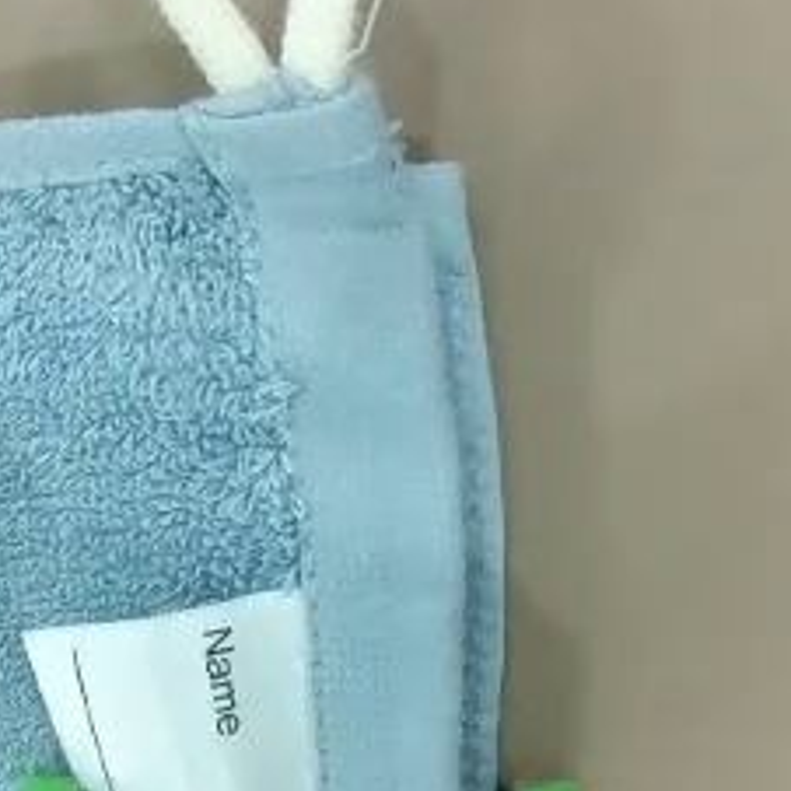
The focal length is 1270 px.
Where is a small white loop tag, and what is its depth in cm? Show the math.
Position in the image: (180, 712)
Endpoints: (69, 761), (311, 722)
Apparent size = √((311 - 69)² + (761 - 722)²) = 245 px
Real size ≈ 2.7 cm
Depth = focal length · real size / apparent size = 1270 · 2.7 / 245 = 14.0 cm
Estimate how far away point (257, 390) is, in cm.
13.1
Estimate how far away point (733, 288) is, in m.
0.128
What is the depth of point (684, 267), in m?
0.128
